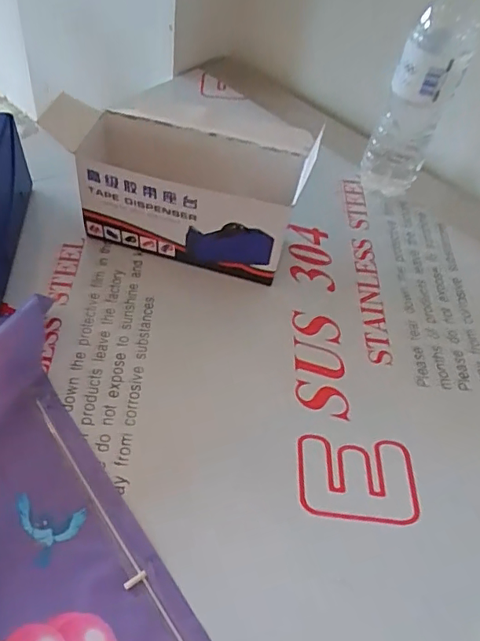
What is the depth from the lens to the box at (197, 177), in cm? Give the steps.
Opposite edges: (39, 120), (317, 158)
Physical span across the line of sight ≈ 28.1 cm
Span in the image = √((317 - 39)² + (158 - 120)²) = 281 px
Focal length ≈ 520 px
Distance = focal length × physical span / span in the image = 520 × 28.1 / 281 = 52.0 cm
